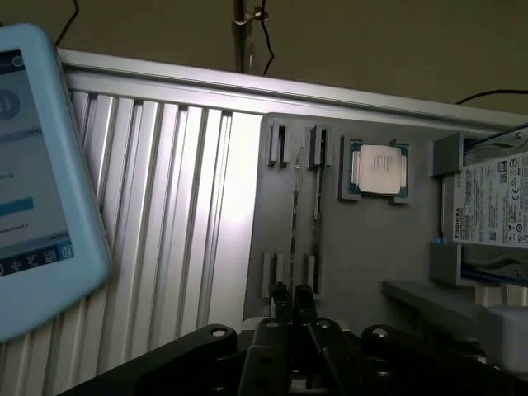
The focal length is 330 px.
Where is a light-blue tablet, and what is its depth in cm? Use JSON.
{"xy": [37, 164], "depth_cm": 24.3}
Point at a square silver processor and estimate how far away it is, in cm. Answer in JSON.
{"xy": [380, 170], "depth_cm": 28.1}
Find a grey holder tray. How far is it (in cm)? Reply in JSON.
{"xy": [364, 248], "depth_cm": 28.7}
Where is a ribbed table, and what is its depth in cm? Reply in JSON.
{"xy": [165, 214], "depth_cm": 28.5}
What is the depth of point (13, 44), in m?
0.241
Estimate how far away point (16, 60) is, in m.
0.242
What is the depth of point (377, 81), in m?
1.212
